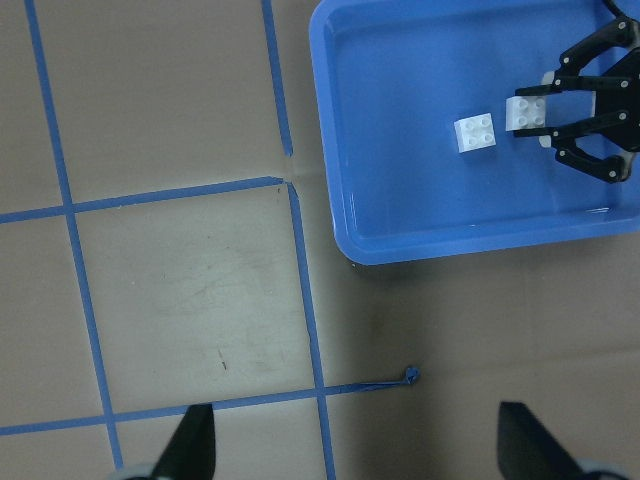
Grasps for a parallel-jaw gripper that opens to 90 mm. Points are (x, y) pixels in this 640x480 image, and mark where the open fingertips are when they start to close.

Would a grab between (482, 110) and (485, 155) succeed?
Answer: Yes

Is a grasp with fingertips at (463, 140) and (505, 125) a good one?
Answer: No

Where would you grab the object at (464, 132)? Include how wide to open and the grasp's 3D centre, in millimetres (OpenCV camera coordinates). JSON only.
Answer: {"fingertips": [[445, 140], [498, 127]], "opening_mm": 56, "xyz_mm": [154, -109, 481]}

